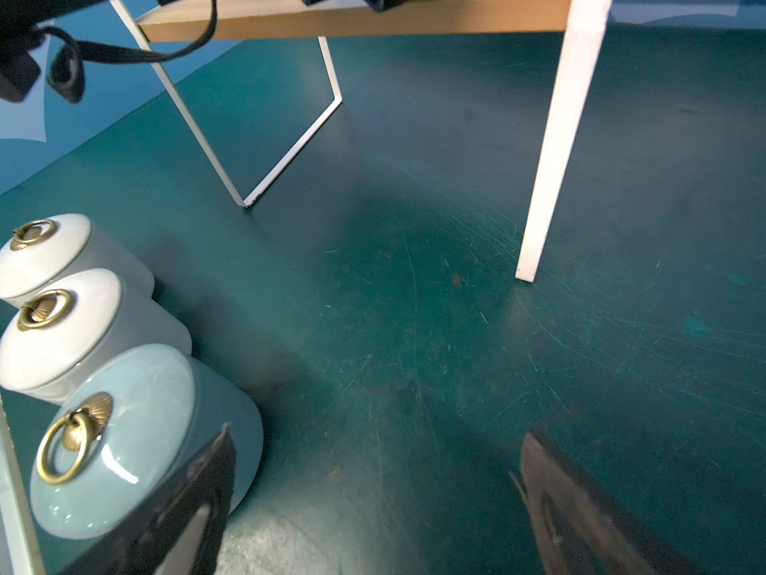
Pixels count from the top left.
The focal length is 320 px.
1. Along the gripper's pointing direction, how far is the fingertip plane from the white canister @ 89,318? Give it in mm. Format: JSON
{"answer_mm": 93}
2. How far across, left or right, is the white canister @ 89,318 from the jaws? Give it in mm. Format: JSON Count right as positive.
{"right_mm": -166}
